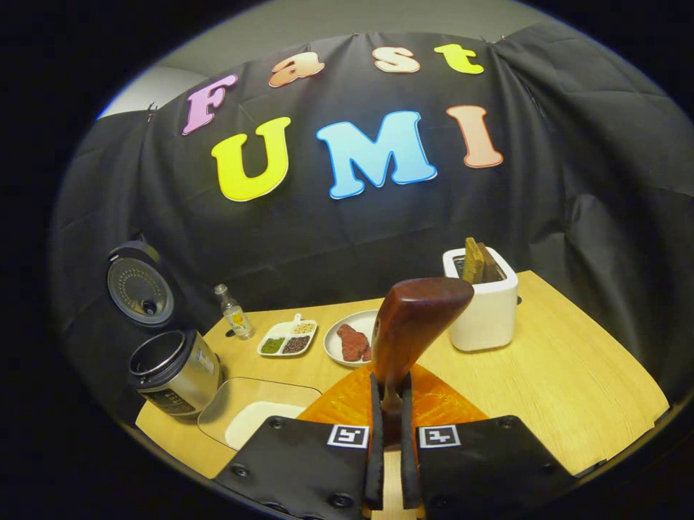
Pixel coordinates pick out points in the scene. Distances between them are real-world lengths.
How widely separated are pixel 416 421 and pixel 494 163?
864mm

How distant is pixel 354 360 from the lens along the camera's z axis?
0.44 m

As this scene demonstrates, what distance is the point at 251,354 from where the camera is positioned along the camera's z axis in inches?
21.94

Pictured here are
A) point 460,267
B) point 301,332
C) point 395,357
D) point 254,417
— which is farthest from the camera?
point 301,332

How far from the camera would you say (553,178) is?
529mm

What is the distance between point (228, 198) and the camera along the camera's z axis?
0.77m

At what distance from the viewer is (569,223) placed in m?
0.52

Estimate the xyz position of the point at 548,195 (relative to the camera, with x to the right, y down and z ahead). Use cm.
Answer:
(68.6, -27.1, 55.6)

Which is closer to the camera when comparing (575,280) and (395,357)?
(395,357)

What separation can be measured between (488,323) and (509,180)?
2.065ft

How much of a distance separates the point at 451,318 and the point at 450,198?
0.74 metres

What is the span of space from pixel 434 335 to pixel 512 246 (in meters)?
0.82

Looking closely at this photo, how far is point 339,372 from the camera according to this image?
0.43 metres

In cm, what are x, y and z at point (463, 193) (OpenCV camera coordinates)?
(38.3, -25.8, 68.4)

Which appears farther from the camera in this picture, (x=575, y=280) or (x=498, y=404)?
(x=575, y=280)

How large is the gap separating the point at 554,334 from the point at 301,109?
1064 mm

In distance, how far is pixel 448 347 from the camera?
0.41 metres

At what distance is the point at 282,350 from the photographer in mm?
534

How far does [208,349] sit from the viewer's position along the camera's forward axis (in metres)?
0.44

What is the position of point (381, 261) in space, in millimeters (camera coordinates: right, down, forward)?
(119, 4, 808)

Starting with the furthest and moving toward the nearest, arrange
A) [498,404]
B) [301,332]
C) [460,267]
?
[301,332] → [460,267] → [498,404]

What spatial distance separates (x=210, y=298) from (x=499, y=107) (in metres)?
1.48
